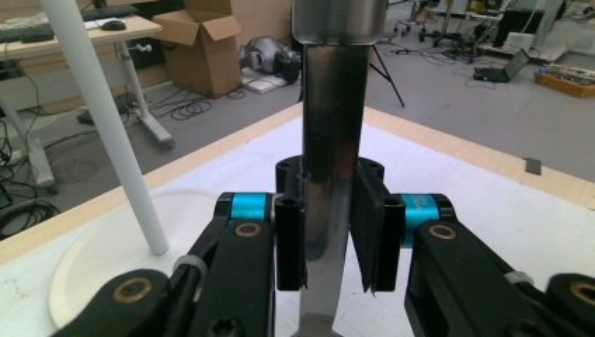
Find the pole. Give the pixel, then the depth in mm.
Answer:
[105,127], 240 mm

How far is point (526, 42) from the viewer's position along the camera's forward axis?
271.7cm

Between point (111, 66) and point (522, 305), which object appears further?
point (111, 66)

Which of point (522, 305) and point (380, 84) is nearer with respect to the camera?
point (522, 305)

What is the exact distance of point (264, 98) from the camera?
7.276ft

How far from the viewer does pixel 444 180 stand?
17.53 inches

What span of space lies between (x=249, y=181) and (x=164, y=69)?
243.1 cm

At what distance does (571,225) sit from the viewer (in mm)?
373

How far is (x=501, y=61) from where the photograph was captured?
283.3 centimetres

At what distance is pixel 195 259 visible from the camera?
2.61 inches

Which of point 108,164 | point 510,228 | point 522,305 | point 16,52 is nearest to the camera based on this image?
point 522,305

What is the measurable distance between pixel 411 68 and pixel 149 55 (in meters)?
2.212

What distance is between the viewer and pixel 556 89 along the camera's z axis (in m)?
2.264

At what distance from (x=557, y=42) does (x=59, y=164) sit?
170.31 inches

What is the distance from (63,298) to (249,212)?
32.3 centimetres

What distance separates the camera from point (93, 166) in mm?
1582

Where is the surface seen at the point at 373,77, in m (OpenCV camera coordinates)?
(0.630, -0.749, 2.519)

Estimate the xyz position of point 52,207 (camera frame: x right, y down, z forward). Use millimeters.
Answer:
(-1078, 170, 1327)
